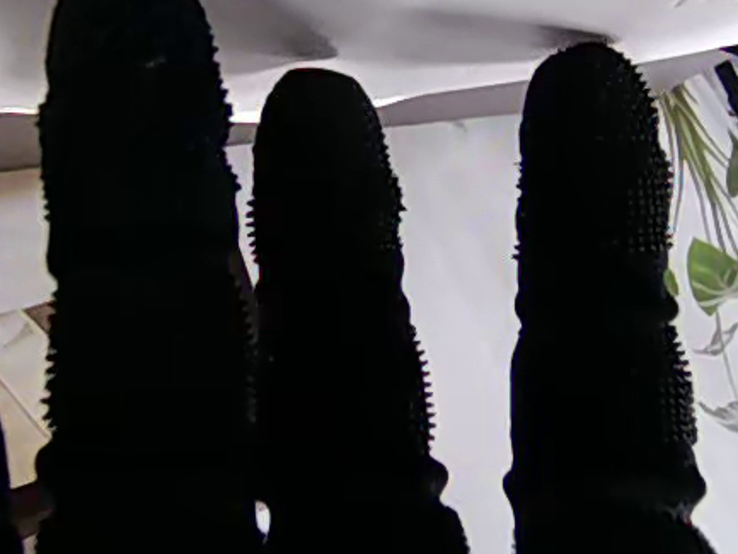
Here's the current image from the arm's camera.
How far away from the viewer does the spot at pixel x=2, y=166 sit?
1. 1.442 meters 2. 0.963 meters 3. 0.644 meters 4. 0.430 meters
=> 4.
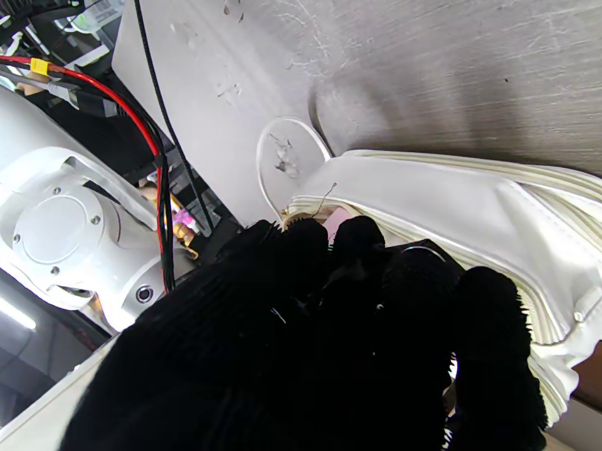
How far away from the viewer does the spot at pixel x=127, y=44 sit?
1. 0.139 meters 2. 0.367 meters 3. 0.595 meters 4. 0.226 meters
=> 3.
